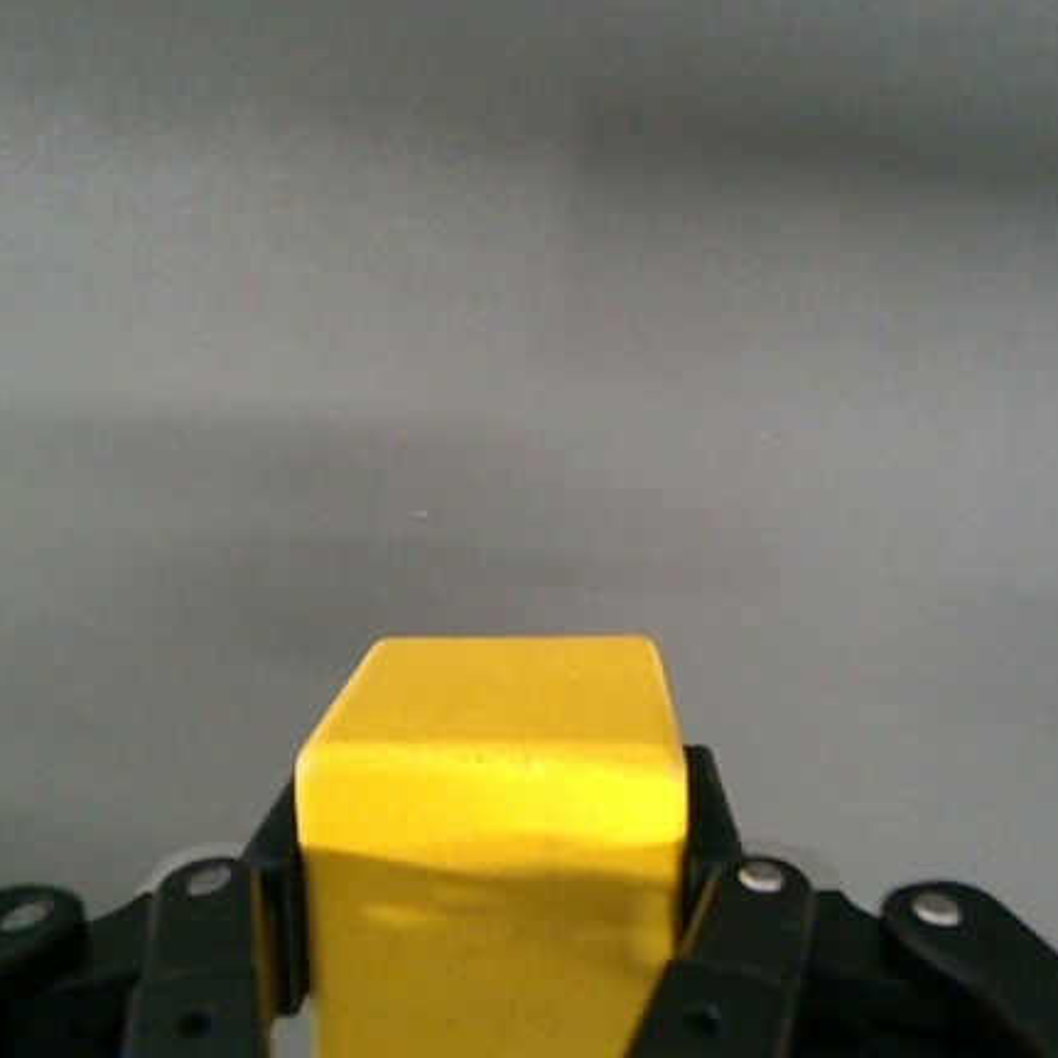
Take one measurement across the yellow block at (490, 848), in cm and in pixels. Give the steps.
Physical size: about 4.8 cm
Edge pixels: (303, 848), (683, 848)
Apparent size = 683 - 303 = 380 px
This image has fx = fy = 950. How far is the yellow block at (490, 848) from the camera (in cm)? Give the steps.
Distance from the camera = focal length * physical size / apparent size = 950 * 4.8 / 380 = 12.0 cm
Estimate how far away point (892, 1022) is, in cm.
10.0
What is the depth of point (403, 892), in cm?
12.1
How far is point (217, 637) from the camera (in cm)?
42.3
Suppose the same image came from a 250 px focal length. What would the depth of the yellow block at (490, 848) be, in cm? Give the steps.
Distance from the camera = focal length * physical size / apparent size = 250 * 4.8 / 380 = 3.2 cm
